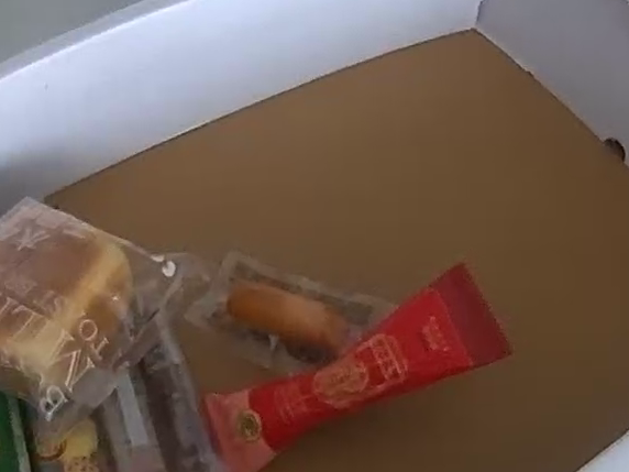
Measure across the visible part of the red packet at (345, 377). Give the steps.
Physical size ~ 13.2 cm
Edges: (215, 442), (490, 307)
Size in pixels = sqrt((490 - 215)**2 + (442 - 307)**2) = 306 px
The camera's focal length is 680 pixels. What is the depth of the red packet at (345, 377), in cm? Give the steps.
Distance from the camera = focal length * physical size / size in pixels = 680 * 13.2 / 306 = 29.3 cm
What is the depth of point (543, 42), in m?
0.399
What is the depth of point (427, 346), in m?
0.273
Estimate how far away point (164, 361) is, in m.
0.304
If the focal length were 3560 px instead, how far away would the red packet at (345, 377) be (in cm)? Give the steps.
Distance from the camera = focal length * physical size / size in pixels = 3560 * 13.2 / 306 = 153.6 cm
